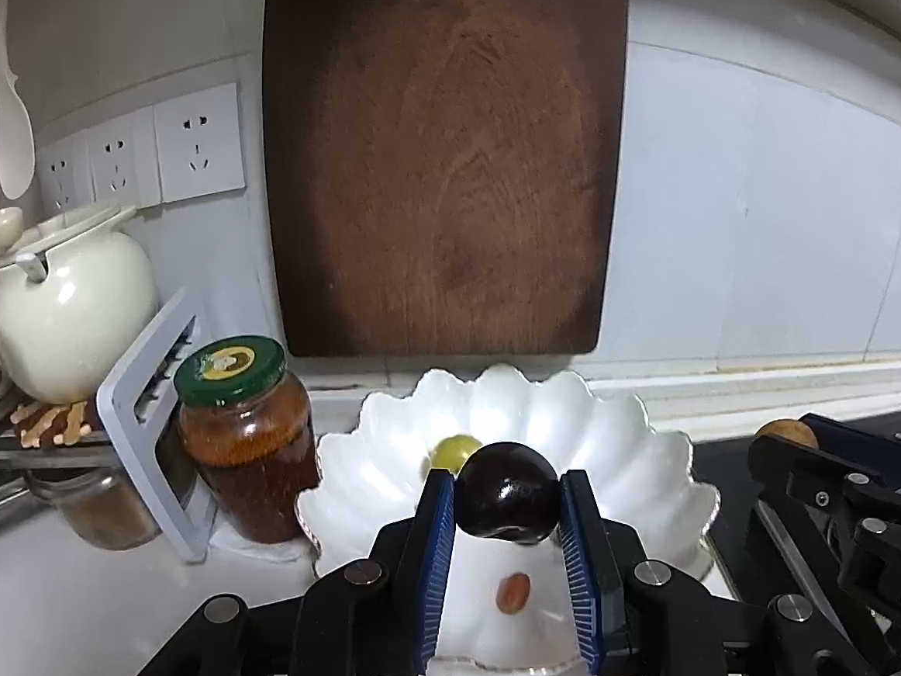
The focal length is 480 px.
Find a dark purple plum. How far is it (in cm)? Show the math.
Location: (510, 493)
Opposite edges: (507, 540), (509, 442)
Size in pixels = sqrt((509 - 507)^2 + (540 - 442)^2) = 98 px
True size ≈ 2.6 cm
Depth = focal length * true size / size in pixels = 480 * 2.6 / 98 = 12.7 cm
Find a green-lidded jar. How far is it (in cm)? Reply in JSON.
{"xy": [245, 437], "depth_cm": 27.2}
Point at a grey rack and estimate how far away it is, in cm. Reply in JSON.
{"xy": [148, 425], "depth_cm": 24.8}
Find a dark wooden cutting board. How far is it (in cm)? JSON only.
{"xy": [447, 130], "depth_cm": 30.8}
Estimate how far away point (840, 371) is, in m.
0.491
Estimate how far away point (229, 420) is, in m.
0.268
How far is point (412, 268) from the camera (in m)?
0.357
